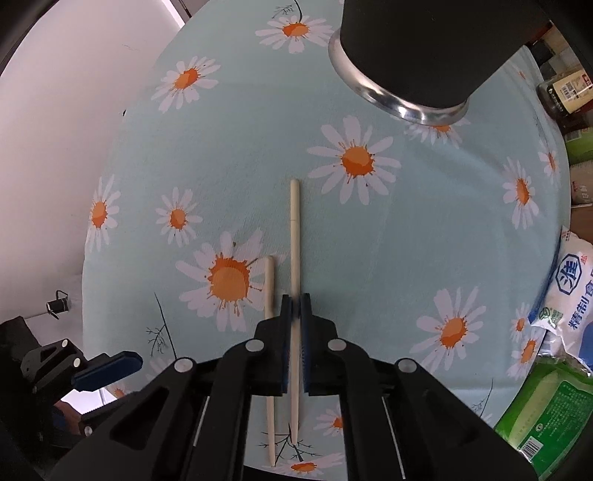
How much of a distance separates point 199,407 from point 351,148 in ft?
0.487

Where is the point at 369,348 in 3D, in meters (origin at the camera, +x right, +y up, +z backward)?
(0.047, -0.065, -0.127)

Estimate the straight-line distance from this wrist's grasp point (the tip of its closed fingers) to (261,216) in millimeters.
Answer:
57

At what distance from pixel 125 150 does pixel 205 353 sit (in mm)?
170

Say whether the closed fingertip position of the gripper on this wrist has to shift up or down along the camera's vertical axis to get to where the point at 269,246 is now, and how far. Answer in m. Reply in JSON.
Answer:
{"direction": "up", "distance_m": 0.036}

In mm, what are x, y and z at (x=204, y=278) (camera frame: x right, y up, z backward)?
(-56, -21, -133)

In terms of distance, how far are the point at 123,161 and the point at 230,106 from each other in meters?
0.098

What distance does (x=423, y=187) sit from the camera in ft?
0.401

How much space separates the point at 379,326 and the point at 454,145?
13.5 cm

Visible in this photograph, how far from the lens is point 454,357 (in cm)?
12.3

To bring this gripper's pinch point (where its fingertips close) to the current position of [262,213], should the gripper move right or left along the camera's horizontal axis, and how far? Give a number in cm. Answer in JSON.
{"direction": "left", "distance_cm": 1.9}

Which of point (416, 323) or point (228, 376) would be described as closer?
point (228, 376)

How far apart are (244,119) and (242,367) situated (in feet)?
0.452

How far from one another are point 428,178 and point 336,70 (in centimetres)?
9.8

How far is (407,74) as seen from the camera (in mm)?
90

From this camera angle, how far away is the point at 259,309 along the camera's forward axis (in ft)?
0.430

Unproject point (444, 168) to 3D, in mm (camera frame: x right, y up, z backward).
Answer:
(100, 52, -120)

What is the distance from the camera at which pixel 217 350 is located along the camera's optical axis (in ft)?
0.440

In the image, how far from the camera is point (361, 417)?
4.7 cm

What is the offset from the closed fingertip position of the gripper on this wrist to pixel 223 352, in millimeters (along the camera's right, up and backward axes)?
(-48, -34, -4)

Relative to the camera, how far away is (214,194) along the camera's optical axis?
13.1 centimetres

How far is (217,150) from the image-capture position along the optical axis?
5.13 inches

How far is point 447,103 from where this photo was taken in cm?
10.3

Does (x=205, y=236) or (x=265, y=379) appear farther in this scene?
(x=205, y=236)

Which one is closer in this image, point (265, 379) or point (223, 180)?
point (265, 379)
